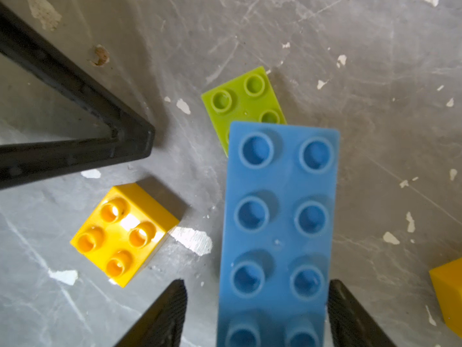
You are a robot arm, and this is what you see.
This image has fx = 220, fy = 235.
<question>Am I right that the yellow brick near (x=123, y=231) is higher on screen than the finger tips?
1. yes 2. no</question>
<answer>1.</answer>
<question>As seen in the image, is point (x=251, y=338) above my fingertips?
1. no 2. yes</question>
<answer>1.</answer>
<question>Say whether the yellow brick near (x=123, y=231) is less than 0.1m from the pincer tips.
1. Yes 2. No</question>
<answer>1.</answer>
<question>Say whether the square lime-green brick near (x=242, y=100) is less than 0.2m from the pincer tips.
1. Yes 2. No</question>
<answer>1.</answer>
